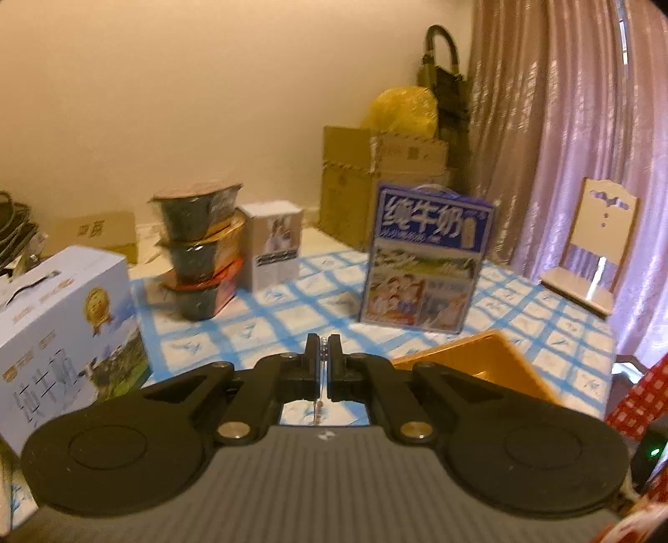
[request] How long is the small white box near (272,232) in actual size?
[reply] 19.3 cm
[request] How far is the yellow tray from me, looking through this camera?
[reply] 43.4 cm
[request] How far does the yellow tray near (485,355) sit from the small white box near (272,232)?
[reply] 48.8 cm
